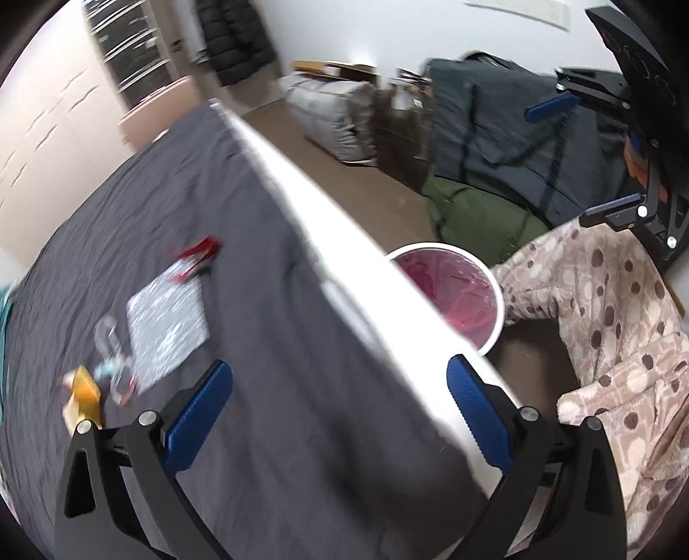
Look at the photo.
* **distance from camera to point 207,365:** 9 inches
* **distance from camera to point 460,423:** 7 inches
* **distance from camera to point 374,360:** 8 inches
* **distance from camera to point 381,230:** 36 inches
